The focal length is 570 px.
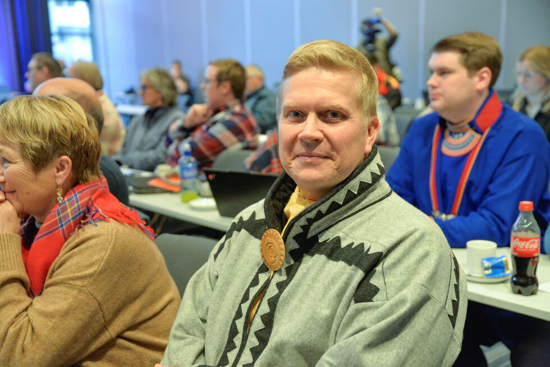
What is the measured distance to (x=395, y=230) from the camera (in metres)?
1.12

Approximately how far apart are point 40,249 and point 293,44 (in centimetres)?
762

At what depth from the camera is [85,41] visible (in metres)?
12.3

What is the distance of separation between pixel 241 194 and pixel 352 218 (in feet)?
4.29

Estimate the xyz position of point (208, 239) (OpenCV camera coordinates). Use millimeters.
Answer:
(-208, 176, 1771)

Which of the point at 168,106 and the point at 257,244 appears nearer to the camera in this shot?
the point at 257,244

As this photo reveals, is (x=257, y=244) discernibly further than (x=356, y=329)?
Yes

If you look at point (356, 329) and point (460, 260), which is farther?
point (460, 260)

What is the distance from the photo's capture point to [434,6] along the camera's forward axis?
7.12m

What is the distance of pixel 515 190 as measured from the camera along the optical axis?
82.7 inches

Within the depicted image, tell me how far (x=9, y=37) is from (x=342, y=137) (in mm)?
8115

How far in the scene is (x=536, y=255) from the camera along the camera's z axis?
1621 mm

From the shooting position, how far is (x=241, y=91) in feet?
13.5

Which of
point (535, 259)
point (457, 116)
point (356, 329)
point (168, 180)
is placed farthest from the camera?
point (168, 180)

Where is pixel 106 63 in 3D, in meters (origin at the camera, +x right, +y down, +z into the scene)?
(-3.79, -2.71, 12.74)

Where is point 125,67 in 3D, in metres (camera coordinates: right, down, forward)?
(-3.29, -2.56, 12.45)

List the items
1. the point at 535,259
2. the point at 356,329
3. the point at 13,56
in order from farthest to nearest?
the point at 13,56
the point at 535,259
the point at 356,329

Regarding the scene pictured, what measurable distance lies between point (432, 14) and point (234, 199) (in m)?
5.61

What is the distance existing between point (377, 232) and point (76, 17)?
12.4 meters

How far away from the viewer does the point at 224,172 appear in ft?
7.97

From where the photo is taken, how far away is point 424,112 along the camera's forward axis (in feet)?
14.9

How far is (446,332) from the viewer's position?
1.07 metres

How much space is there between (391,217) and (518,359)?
2.75 feet
